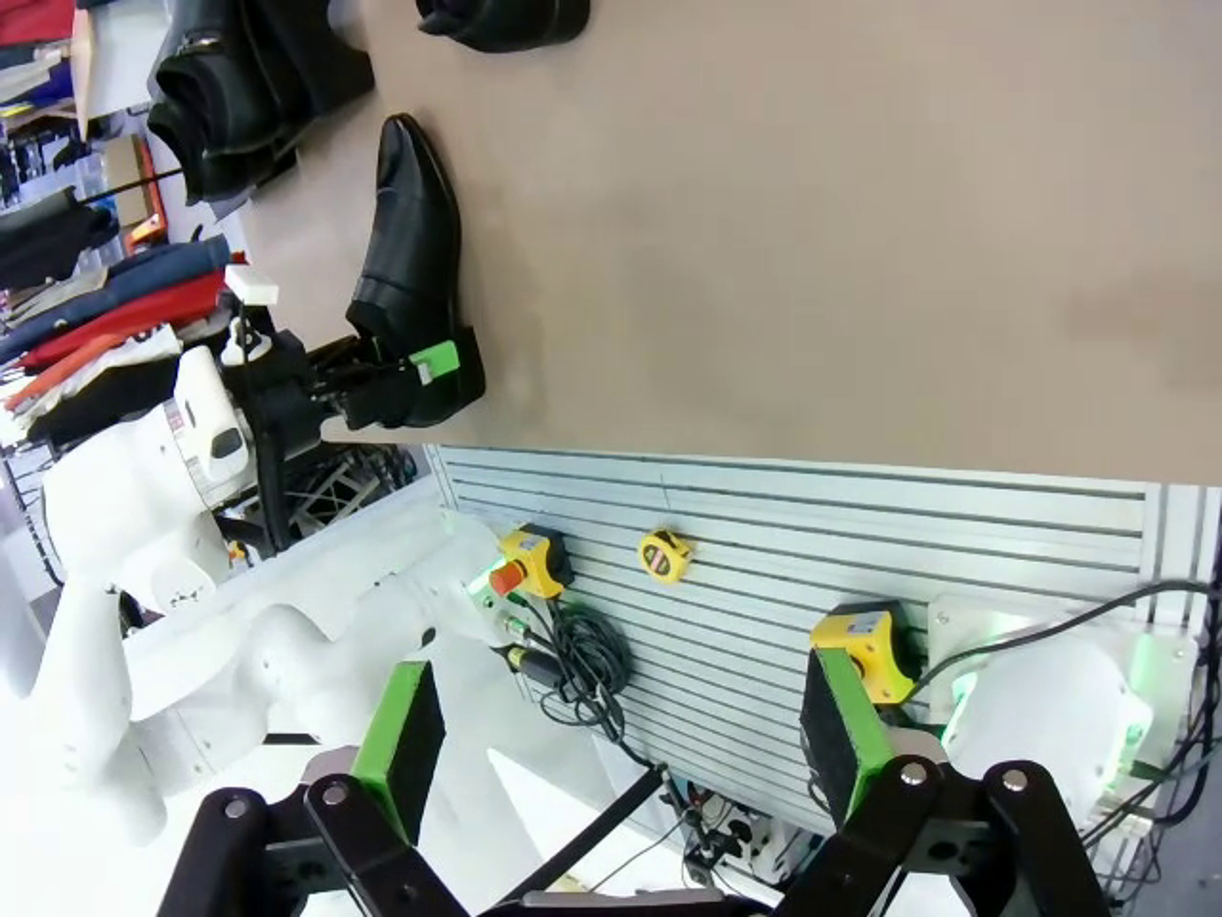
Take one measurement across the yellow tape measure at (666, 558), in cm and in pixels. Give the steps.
True span ≈ 5.8 cm
Endpoints: (641, 541), (684, 570)
Span in pixels = sqrt((684 - 641)^2 + (570 - 541)^2) = 52 px
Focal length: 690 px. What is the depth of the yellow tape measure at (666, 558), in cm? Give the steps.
Distance = focal length * true span / span in pixels = 690 * 5.8 / 52 = 77.0 cm
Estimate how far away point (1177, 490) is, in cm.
35.8
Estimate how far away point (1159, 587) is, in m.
0.385
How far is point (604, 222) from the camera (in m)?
0.448
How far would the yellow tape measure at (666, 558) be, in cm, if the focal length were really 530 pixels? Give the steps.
Distance = focal length * true span / span in pixels = 530 * 5.8 / 52 = 59.1 cm
